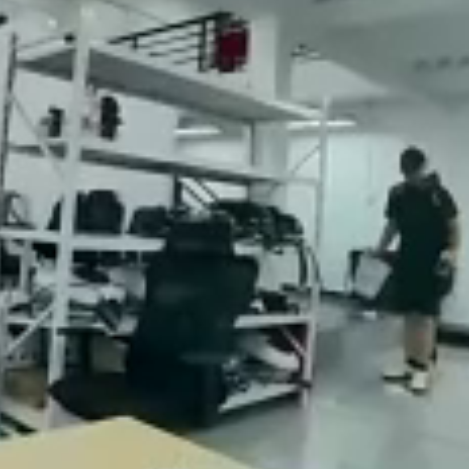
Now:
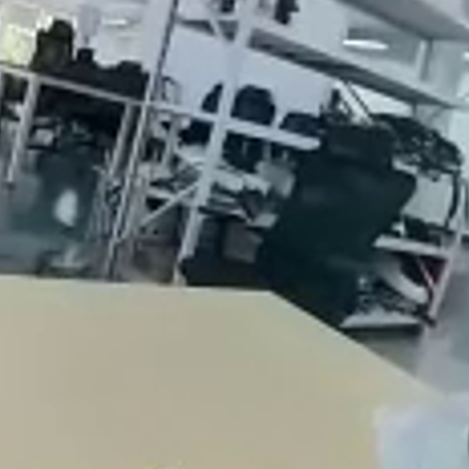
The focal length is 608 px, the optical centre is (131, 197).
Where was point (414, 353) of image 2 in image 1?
[300, 418]
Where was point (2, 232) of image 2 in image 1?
out of view
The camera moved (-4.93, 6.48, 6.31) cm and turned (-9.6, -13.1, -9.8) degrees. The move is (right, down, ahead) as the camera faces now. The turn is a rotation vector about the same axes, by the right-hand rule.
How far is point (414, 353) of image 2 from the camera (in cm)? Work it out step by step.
Match in image 1: (300, 418)
Lens distortion: too large to triangulate
Depth ~ 306.3 cm
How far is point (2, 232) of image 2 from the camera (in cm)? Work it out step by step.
Match in image 1: out of view, so can't triangulate
Depth ~ 262.3 cm
